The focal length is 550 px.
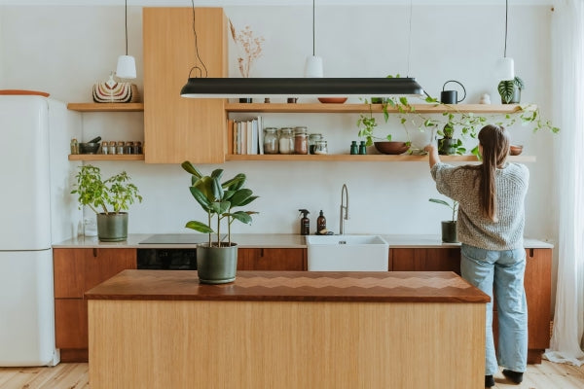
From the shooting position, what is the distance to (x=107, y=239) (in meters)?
4.14

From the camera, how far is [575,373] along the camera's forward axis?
386 cm

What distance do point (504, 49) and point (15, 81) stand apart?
3.98 meters

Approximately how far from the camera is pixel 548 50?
4.49m

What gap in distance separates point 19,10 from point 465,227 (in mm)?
3841

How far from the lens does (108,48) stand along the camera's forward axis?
452cm

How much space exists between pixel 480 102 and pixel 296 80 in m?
2.20

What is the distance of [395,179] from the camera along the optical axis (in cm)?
457

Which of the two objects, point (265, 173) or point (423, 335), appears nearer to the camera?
point (423, 335)

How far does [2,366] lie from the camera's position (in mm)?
3920

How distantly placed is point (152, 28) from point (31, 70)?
1.17 m

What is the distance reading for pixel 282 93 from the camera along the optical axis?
2779 mm

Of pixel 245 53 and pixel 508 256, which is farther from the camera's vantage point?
pixel 245 53

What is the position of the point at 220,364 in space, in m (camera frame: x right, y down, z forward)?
(-0.32, 0.76, 2.47)

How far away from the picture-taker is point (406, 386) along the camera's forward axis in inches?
96.8

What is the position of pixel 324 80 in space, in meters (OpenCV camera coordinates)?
(0.16, -0.57, 2.78)

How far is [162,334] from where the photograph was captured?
2.46 meters

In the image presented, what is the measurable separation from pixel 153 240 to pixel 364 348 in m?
2.18

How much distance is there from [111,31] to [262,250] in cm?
220

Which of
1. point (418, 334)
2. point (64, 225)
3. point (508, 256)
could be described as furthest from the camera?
point (64, 225)

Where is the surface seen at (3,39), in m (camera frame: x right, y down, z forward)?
(-2.34, -1.26, 4.50)

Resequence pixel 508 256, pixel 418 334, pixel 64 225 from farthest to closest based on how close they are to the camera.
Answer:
pixel 64 225 > pixel 508 256 > pixel 418 334

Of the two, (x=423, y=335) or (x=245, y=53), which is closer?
(x=423, y=335)
